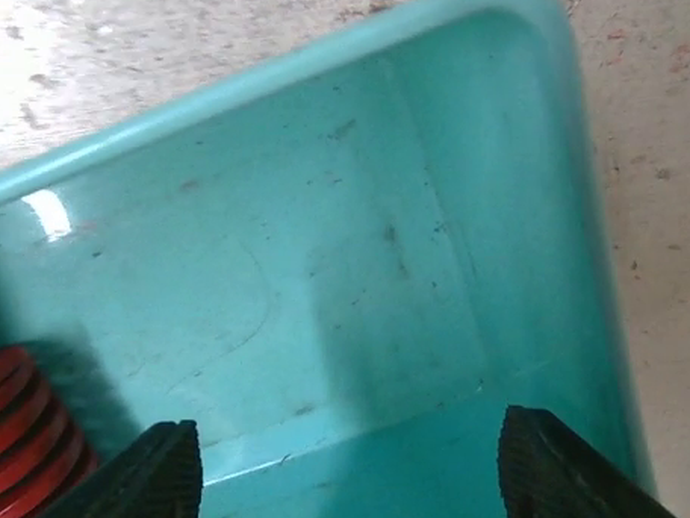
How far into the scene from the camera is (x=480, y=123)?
0.431 feet

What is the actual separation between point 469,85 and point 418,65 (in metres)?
0.012

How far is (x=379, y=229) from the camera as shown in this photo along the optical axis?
138 millimetres

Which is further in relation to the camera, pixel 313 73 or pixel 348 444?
pixel 348 444

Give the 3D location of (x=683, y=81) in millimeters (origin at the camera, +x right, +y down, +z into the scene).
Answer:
(76, -40, 131)

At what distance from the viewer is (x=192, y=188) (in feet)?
0.425

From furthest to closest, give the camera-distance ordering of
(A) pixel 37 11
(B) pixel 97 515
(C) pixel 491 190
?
(C) pixel 491 190 → (A) pixel 37 11 → (B) pixel 97 515

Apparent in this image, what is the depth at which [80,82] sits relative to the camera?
0.118 metres

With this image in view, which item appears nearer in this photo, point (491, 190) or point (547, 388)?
point (491, 190)

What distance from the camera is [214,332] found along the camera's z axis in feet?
0.474

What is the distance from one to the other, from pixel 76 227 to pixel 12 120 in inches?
1.02

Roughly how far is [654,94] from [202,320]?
11.7 centimetres

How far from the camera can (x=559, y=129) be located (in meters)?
0.133

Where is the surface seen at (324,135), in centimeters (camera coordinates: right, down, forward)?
(-0.5, -2.7, 12.8)

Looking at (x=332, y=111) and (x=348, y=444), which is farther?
(x=348, y=444)

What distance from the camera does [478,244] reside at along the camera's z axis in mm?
143

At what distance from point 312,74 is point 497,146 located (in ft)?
0.147

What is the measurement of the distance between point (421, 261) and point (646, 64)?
0.218ft

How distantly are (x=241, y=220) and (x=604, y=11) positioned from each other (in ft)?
0.298

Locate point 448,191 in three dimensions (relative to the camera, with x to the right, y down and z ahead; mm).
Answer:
(24, -16, 137)

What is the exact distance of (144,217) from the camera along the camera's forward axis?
0.429 feet

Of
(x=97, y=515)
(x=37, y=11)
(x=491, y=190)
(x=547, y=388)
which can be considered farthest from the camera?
(x=547, y=388)

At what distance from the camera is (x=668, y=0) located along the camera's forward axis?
124 mm
